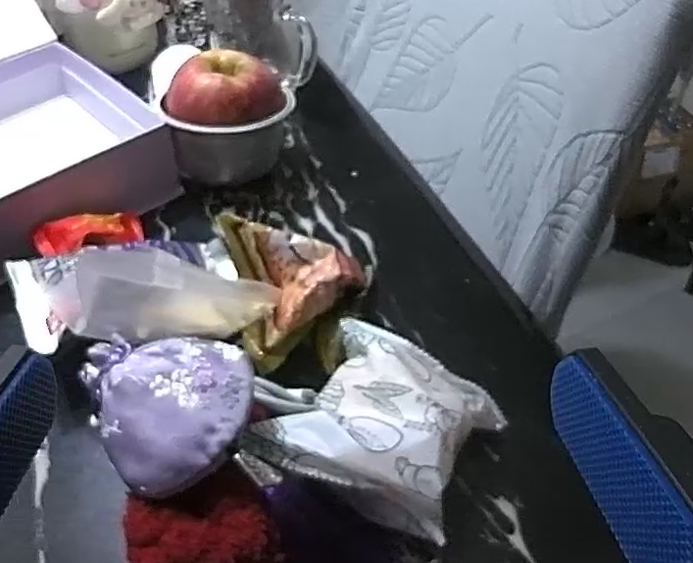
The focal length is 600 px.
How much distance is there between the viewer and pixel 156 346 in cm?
22.3

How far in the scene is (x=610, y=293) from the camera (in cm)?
136.6

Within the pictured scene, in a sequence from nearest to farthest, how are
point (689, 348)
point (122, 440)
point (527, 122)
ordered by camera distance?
point (122, 440) < point (527, 122) < point (689, 348)

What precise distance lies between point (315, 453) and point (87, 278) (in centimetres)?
11.4

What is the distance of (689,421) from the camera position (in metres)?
1.097

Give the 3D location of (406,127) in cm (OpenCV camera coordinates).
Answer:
(6.2, -15.5, 59.9)

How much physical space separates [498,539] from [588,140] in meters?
0.310

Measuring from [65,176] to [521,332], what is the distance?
282 mm

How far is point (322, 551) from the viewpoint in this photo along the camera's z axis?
237 millimetres

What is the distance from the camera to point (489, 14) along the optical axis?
1.659 ft

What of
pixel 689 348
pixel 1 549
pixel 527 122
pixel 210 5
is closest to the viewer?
pixel 1 549

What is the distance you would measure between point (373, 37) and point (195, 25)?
211mm

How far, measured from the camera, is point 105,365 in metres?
0.226

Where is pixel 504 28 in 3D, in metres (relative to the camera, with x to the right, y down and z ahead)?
(0.145, -0.220, 0.493)

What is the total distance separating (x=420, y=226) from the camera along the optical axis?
1.274 ft

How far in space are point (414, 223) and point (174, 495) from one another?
9.57 inches

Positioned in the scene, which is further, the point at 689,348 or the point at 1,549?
the point at 689,348

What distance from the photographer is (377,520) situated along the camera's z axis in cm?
24.1

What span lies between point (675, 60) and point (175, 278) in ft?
1.157

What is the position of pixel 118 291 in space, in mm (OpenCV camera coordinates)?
(-93, 6, 236)

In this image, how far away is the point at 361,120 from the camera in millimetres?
486

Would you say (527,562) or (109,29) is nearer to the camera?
(527,562)
